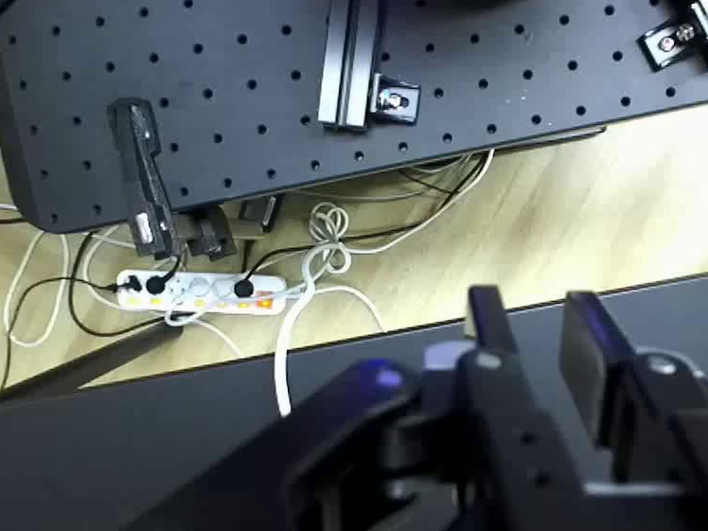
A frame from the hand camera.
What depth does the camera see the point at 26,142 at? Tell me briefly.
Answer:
Around 49.0 cm.
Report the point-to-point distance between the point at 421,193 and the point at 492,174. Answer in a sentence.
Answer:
The distance is about 15.2 cm.
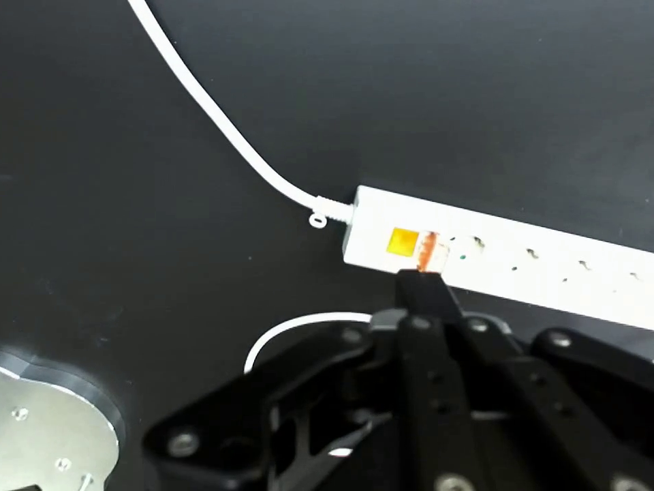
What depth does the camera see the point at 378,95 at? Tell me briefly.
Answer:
Around 35.4 cm.
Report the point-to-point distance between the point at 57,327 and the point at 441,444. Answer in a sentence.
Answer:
The distance is about 45.2 cm.
